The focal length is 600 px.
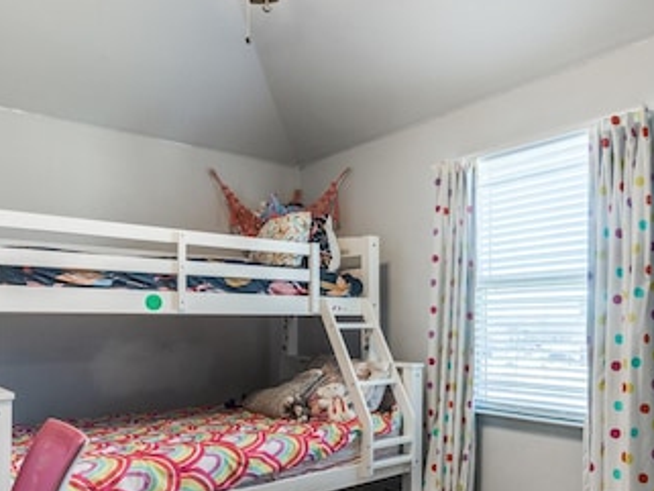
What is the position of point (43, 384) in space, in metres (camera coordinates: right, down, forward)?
(-1.58, 0.82, 3.80)

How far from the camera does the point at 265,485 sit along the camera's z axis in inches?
103

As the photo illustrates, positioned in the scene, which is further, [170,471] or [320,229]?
[320,229]

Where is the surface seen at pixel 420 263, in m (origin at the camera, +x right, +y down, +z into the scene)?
(0.58, 0.12, 3.62)

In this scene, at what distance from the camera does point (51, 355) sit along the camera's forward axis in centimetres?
385

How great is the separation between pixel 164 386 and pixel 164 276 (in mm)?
1518

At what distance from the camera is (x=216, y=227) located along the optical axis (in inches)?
177

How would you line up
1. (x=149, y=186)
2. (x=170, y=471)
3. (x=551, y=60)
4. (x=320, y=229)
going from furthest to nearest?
(x=149, y=186)
(x=320, y=229)
(x=551, y=60)
(x=170, y=471)

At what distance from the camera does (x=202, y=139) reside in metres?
4.44

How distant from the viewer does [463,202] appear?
322cm

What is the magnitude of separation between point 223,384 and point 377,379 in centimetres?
162

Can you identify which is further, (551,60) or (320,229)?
(320,229)

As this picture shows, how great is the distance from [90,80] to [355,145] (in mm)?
1560

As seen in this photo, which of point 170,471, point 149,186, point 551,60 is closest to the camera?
point 170,471

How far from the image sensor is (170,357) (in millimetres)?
4204

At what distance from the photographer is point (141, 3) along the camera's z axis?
11.8 feet

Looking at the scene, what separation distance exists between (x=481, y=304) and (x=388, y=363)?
61 cm

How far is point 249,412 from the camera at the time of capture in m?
3.49

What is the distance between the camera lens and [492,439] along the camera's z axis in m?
3.02

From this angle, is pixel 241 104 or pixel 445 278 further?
pixel 241 104

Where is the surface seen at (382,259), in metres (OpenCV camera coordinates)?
(0.37, 0.10, 3.93)

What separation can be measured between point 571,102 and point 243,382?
115 inches

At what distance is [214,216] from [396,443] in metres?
2.20
